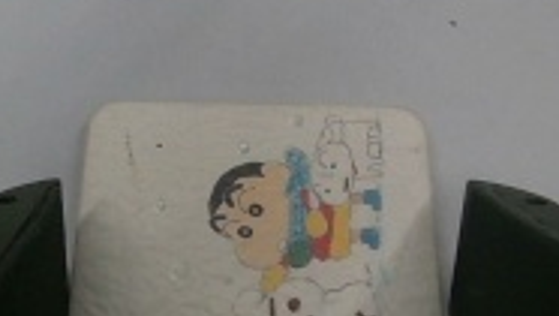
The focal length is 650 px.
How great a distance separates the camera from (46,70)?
0.121 metres

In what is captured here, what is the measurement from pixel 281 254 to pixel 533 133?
0.053 metres

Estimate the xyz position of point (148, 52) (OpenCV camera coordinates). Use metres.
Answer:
(-0.025, -0.020, 0.124)

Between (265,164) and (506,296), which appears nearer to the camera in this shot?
(506,296)

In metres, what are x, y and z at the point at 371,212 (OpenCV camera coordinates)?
(0.015, 0.009, 0.111)

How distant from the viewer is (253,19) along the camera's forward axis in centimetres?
12.9

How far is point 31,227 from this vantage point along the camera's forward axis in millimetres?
80

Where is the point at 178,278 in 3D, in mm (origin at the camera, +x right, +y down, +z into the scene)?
(-16, 19, 104)

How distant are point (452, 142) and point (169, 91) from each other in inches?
2.06

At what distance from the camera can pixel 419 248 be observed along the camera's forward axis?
0.109 m

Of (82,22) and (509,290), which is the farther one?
(82,22)

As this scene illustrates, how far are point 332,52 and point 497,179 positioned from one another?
38 mm

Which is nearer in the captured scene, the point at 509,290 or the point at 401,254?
the point at 509,290

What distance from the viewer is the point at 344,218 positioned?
0.362ft

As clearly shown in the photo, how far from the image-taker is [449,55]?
5.10 inches

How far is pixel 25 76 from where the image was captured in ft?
0.394

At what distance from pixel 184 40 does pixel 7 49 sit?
0.034 m

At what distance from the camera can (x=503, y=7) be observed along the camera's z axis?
0.443ft

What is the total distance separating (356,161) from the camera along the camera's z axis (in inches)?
4.53

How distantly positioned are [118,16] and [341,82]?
0.045m

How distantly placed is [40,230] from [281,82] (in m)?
0.058
